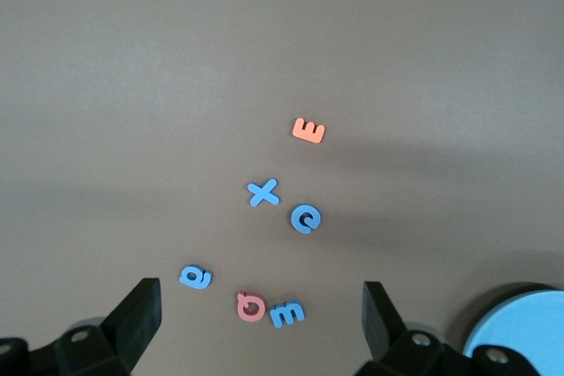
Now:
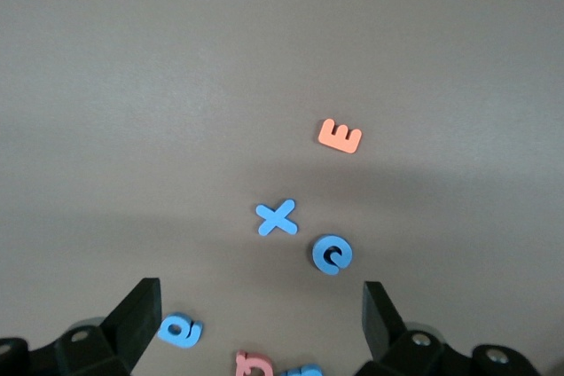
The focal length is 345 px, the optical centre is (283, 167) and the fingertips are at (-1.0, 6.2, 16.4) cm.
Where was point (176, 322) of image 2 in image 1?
[192, 271]
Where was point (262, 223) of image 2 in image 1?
[253, 196]
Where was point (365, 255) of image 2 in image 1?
[331, 219]
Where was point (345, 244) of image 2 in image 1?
[315, 211]
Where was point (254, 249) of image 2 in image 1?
[248, 216]
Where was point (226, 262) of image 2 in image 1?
[227, 226]
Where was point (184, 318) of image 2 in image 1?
[197, 268]
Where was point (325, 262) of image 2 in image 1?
[300, 224]
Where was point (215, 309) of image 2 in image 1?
[220, 261]
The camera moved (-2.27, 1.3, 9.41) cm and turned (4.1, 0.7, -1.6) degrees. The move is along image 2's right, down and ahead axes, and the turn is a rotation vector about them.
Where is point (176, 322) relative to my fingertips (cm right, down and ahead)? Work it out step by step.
In image 1: (192, 271)
Lens distortion: small
With the camera's turn undone = (192, 271) rotated by (-4.1, -0.7, 1.6) degrees = (182, 296)
Disparity in y = 296 - 322 = -26 px
Pixels from centre = 296 - 167 = 129 px
Depth = (focal length * move down - pixels from centre * move ahead) / disparity = (345 * 1.3 - 129 * 9.41) / (-26) = (448.5 - 1213.89) / (-26) = -765.39 / (-26) = 29.4 cm
Right of the camera ≈ -9.3 cm
Down from the camera ≈ 13.3 cm
From the fingertips = (right, down, depth) - fingertips = (-9.3, 13.3, 29.4) - (-1.0, 6.2, 16.4) = (-8.3, 7.1, 13.0) cm
Between the fingers? no
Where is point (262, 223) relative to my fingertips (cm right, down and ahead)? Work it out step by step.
In image 1: (253, 196)
Lens distortion: small
With the camera's turn undone = (253, 196) rotated by (-4.1, -0.7, 1.6) degrees = (247, 220)
Disparity in x = 247 - 262 = -15 px
Pixels from centre = 247 - 283 = -36 px
Depth = (focal length * move right - pixels from centre * move ahead) / disparity = (345 * (-2.27) - (-36) * 9.41) / (-15) = (-783.15 - (-338.76)) / (-15) = -444.39 / (-15) = 29.6 cm
Right of the camera = (x - centre x) * depth / focal length = (262 - 283) * 29.6 / 345 = -1.8 cm
Down from the camera = (y - centre y) * depth / focal length = (223 - 167) * 29.6 / 345 = 4.8 cm
From the fingertips = (right, down, depth) - fingertips = (-1.8, 4.8, 29.6) - (-1.0, 6.2, 16.4) = (-0.8, -1.4, 13.2) cm
Between the fingers? no
